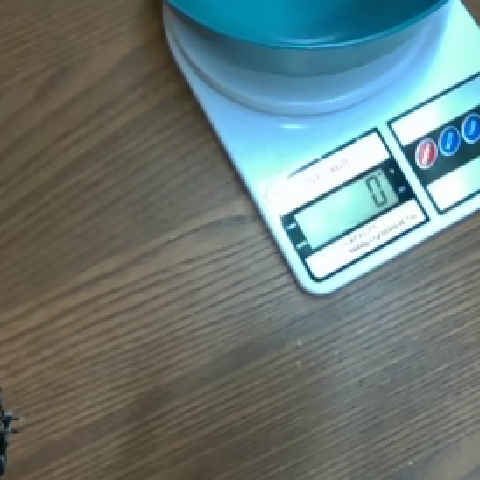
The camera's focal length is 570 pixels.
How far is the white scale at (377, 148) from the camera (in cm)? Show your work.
True span ≈ 15.1 cm
Edges: (232, 160), (476, 26)
Apparent span = sqrt((476 - 232)^2 + (160 - 26)^2) = 278 px
Distance = focal length * true span / apparent span = 570 * 15.1 / 278 = 31.0 cm
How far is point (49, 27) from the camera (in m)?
0.338
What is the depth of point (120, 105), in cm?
32.6
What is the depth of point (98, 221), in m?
0.311
